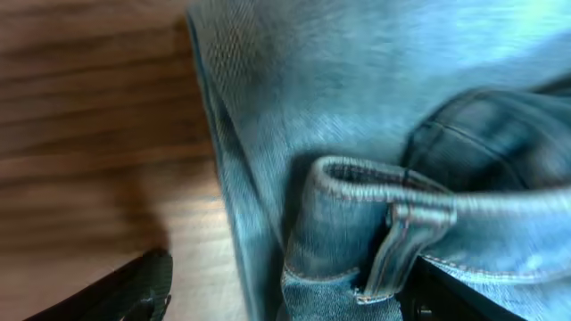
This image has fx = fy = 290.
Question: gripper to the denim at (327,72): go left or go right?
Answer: right

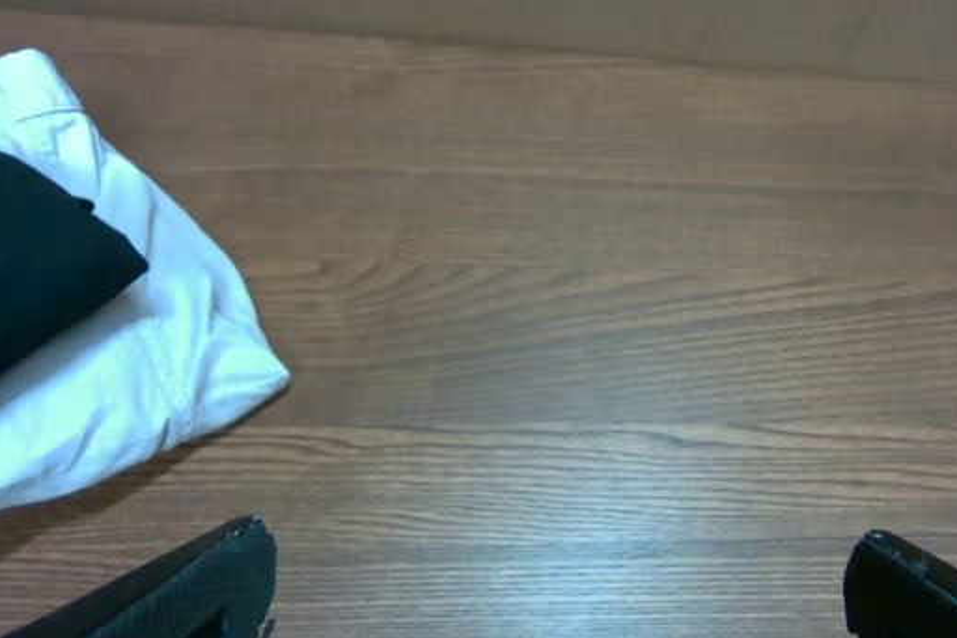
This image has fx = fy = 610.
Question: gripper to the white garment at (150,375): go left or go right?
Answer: left

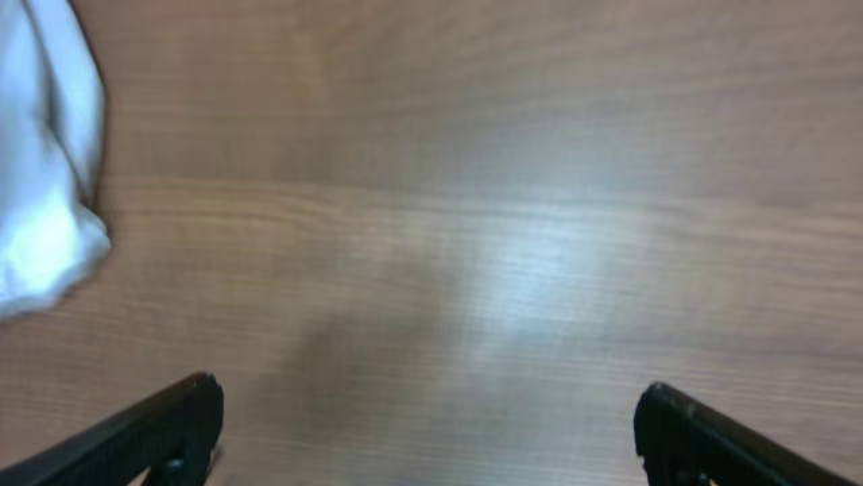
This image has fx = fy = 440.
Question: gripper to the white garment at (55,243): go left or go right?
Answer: left

